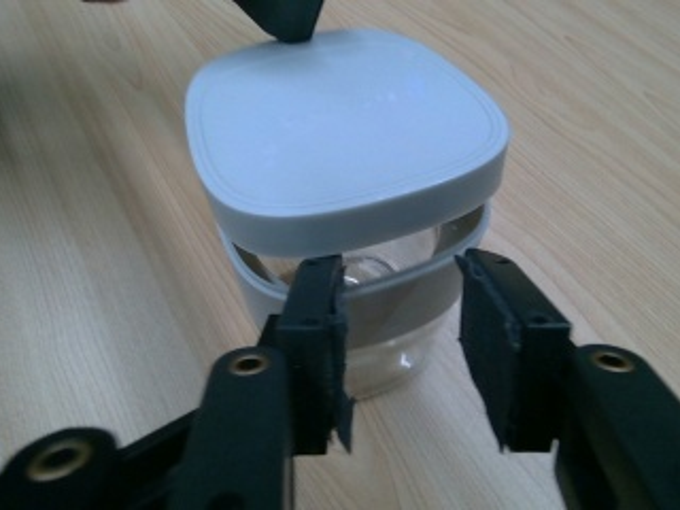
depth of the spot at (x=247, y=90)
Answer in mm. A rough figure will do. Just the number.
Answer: 133
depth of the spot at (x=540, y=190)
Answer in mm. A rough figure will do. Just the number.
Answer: 262
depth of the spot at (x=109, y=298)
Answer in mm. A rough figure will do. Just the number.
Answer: 228
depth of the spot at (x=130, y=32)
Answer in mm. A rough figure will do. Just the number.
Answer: 346
